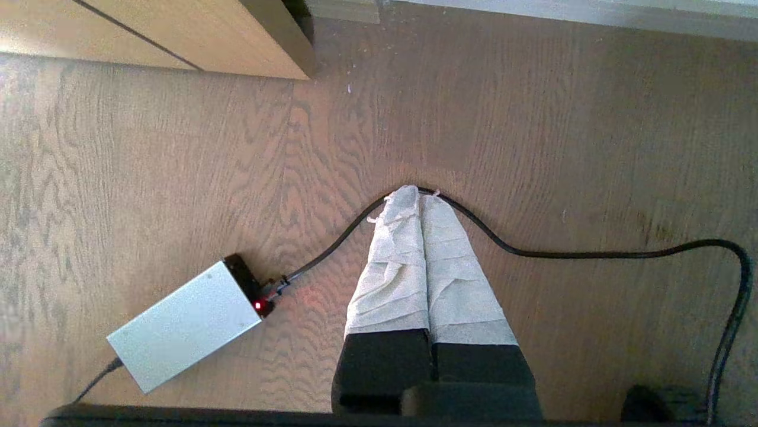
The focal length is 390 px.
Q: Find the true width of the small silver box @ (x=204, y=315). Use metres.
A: Best guess: 0.100 m.
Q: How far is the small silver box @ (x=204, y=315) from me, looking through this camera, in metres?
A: I'd estimate 0.539 m.
